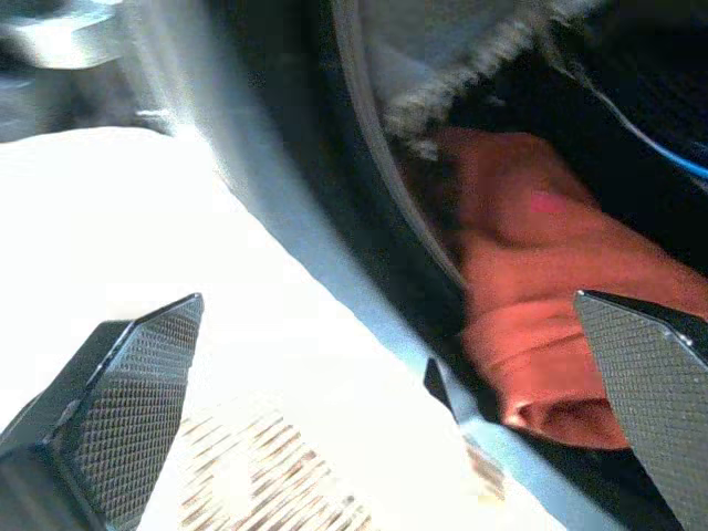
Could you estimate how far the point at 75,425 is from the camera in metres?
0.06

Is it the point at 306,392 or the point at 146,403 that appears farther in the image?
the point at 306,392

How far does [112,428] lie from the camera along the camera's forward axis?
2.76 inches

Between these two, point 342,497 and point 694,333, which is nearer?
point 694,333

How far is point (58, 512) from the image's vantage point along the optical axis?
6.0 cm

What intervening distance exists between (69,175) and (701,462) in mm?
219

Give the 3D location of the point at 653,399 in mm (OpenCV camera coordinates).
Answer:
(56, 25, 80)

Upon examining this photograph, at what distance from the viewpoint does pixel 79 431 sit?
0.06 m

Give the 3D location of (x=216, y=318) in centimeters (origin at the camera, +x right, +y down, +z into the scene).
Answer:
(-6.7, 2.7, 21.6)

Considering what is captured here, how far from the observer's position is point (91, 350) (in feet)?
0.24

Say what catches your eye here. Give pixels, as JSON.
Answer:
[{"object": "red-orange cloth", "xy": [542, 288]}]

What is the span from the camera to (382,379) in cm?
17.0

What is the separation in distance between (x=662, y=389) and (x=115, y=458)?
3.75 inches

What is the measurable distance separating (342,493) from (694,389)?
155 millimetres

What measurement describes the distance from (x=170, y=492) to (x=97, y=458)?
13.2 cm

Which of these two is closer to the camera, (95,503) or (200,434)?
(95,503)

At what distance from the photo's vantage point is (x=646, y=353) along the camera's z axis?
0.262 ft

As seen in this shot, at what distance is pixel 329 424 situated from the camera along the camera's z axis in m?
0.19
